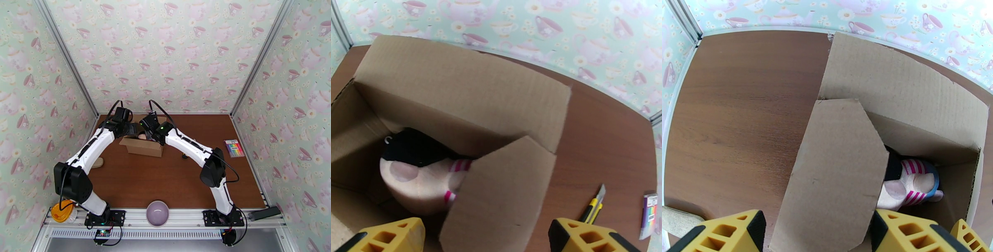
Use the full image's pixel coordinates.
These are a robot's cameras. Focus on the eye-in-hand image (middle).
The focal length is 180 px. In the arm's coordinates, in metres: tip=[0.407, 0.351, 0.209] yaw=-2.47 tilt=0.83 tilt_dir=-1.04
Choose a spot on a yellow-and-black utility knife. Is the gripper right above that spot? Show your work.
Yellow-and-black utility knife: pixel (592, 203)
Spot straight below the gripper: (474, 208)
Gap right in the picture ≈ 0.234 m
Gap up in the picture ≈ -0.012 m, after correcting for the viewing angle (in raw pixels, the point is above the landing spot)
Picture right, in the arm's axes = (cos(yaw), sin(yaw)) = (cos(-2.47), sin(-2.47)) = (-0.783, -0.622)
Picture up, in the arm's axes = (-sin(yaw), cos(yaw)) = (0.622, -0.783)
Move = gap right * picture right + gap up * picture up = 0.234 * (-0.783, -0.622) + (-0.012) * (0.622, -0.783) = (-0.191, -0.136) m
Goal = tip + move = (0.407, 0.351) + (-0.191, -0.136) = (0.216, 0.215) m
Length of the move = sqrt((-0.191)^2 + (-0.136)^2) = 0.234 m
Lined up (within 0.02 m)? 0.234 >= 0.02, so no
